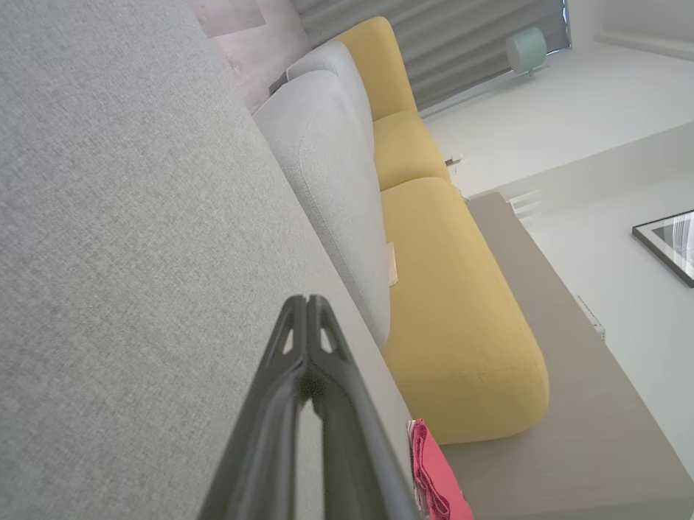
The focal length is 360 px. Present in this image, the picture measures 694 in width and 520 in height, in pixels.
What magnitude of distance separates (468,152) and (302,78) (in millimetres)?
1509

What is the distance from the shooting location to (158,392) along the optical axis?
0.527 feet

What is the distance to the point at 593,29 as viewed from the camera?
3309 millimetres

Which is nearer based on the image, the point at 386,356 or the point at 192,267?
the point at 192,267

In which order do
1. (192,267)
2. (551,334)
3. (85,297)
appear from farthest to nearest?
(551,334) > (192,267) > (85,297)

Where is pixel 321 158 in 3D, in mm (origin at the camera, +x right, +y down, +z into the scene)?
(-53, -208, 745)

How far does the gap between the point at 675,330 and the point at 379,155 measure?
152.8 cm

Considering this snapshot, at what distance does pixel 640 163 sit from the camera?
1.946 m

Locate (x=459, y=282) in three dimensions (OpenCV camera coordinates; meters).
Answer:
(0.324, 0.067, 1.096)

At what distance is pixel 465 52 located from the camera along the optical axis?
3.462m

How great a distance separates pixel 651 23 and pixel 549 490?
3390 mm

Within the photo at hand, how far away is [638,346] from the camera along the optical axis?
1363mm

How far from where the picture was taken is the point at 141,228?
17.8 cm

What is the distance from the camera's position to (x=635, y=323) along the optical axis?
143.8cm

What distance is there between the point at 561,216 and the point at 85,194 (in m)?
2.320

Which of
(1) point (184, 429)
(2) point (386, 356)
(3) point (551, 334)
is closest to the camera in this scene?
(1) point (184, 429)

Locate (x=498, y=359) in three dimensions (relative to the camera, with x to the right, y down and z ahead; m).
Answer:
(0.347, 0.232, 0.865)

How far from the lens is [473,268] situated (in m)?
1.133

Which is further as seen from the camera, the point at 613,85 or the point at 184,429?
the point at 613,85

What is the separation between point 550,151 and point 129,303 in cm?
238.6

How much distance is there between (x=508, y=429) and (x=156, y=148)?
1.045 metres

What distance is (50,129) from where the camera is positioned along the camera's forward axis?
0.145 meters

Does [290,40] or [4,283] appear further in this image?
[290,40]
